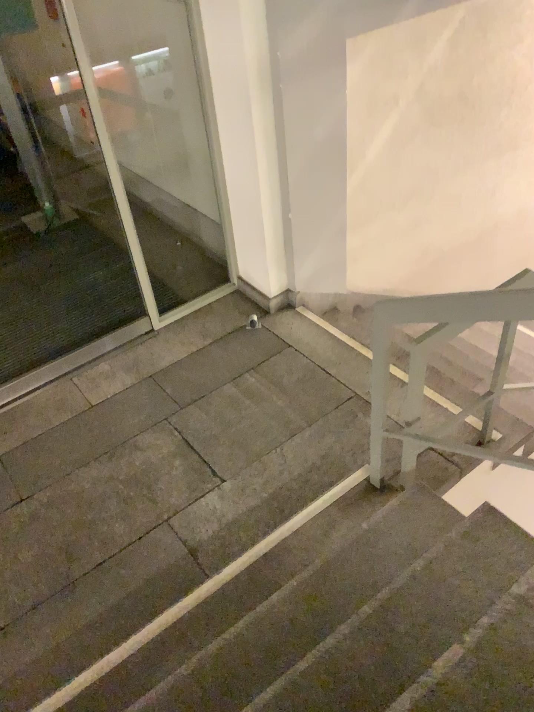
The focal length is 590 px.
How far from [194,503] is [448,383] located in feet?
5.02

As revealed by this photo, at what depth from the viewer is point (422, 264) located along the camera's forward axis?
456cm

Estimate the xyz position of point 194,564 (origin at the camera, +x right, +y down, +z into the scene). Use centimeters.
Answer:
(-30, 90, 246)

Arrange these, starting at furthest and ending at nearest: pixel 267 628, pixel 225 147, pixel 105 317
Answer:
pixel 105 317 > pixel 225 147 > pixel 267 628

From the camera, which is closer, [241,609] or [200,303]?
[241,609]

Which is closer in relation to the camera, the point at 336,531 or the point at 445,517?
the point at 445,517

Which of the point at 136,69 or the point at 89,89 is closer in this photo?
the point at 89,89

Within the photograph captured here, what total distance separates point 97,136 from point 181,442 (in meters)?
1.57

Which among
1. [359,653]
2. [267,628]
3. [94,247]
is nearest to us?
[359,653]

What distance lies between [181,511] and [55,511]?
0.59m

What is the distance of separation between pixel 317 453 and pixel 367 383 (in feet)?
1.64

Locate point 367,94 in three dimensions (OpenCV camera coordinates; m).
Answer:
(0.59, -1.47, 3.43)

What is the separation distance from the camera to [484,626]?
5.08 ft

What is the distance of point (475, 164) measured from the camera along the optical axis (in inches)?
174

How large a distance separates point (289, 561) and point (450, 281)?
3265mm

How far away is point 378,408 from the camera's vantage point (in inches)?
92.1

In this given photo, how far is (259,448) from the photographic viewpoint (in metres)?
2.92

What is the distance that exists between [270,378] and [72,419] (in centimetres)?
110

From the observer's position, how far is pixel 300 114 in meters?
3.17

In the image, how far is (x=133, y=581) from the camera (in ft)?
8.00

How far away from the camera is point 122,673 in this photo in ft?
6.61

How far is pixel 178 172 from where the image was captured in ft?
13.8

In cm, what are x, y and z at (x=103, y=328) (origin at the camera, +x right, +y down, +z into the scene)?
(-106, -13, 384)
